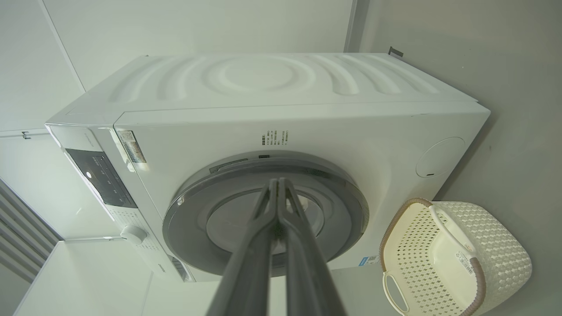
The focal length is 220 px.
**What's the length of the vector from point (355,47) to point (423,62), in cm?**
34.1 cm

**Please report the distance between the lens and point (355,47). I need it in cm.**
89.3 cm

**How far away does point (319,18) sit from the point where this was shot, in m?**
0.815 m

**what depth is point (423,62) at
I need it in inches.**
24.5 in

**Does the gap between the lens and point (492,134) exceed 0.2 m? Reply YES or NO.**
YES

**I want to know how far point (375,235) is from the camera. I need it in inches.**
25.2 in

